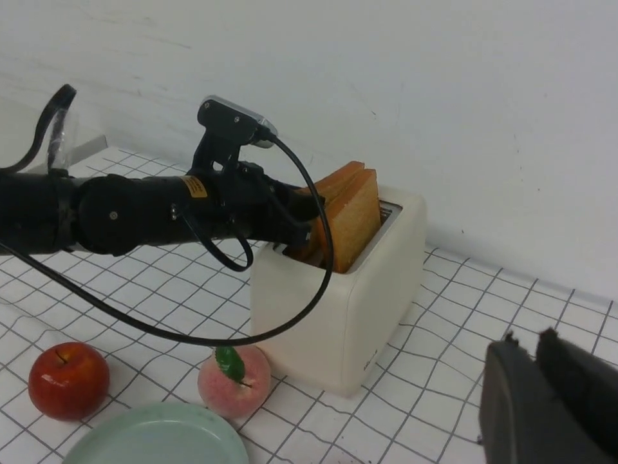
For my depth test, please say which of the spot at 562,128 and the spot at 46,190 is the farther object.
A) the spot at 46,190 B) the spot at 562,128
B
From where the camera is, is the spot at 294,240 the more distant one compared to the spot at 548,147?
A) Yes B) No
B
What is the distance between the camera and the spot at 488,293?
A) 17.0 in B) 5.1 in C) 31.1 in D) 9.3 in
C
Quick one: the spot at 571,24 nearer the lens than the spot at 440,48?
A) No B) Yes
B
